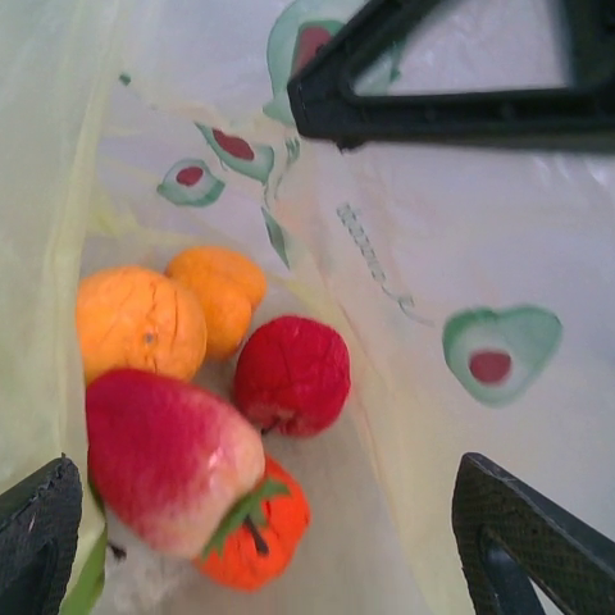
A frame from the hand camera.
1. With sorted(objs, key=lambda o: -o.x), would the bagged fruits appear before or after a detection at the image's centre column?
after
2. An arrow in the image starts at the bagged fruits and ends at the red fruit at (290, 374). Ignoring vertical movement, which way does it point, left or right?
right
